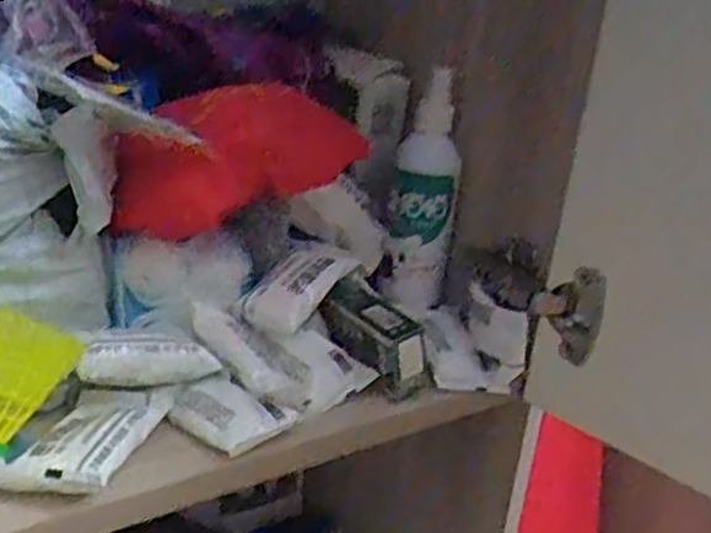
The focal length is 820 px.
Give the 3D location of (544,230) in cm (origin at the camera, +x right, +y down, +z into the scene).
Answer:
(12.7, -2.4, 55.1)

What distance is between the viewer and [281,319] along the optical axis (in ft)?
1.65

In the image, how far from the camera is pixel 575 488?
109.9cm

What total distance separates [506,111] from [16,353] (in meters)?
0.36

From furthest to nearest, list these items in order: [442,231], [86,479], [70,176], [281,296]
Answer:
[442,231]
[281,296]
[70,176]
[86,479]

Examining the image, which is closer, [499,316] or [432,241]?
[499,316]

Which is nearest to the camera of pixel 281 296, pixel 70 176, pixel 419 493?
pixel 70 176

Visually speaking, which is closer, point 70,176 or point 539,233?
point 70,176

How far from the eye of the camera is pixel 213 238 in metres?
0.50

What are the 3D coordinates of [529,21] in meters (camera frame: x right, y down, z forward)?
(0.118, -0.166, 0.556)

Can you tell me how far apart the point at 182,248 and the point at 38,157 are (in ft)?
0.36

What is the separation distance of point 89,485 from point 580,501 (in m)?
0.87

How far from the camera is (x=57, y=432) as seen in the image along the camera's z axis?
1.351 ft

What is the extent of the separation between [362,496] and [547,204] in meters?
0.33

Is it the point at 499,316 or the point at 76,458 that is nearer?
the point at 76,458

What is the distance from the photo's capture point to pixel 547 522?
1.16 meters

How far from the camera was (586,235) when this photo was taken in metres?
0.51

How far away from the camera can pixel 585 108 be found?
504 millimetres

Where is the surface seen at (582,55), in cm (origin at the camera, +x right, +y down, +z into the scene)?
(14.0, -13.0, 50.7)

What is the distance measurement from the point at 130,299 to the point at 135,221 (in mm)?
46

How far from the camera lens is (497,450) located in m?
0.62

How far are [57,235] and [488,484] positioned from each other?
0.38m

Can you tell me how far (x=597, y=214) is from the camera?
0.49 meters
